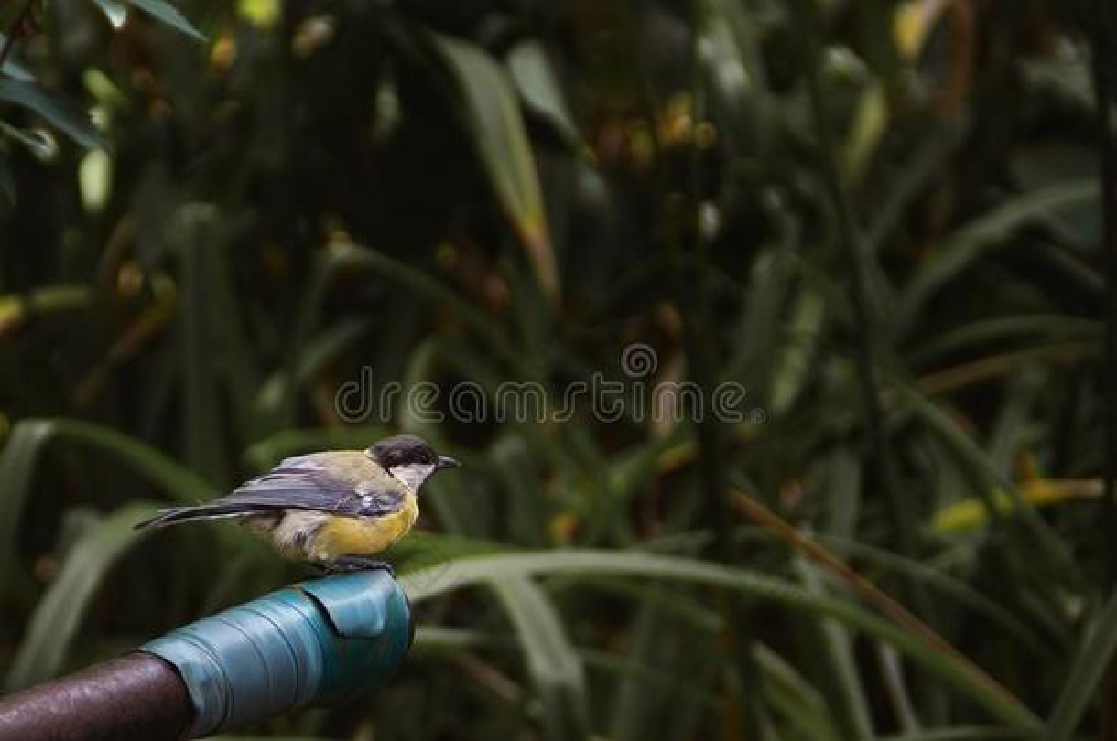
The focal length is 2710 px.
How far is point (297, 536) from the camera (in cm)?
103.8
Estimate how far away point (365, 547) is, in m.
1.060
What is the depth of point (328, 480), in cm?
109.9
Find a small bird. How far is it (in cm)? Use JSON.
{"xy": [330, 502], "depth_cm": 107.6}
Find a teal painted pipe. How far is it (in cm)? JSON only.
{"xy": [290, 648], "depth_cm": 101.8}
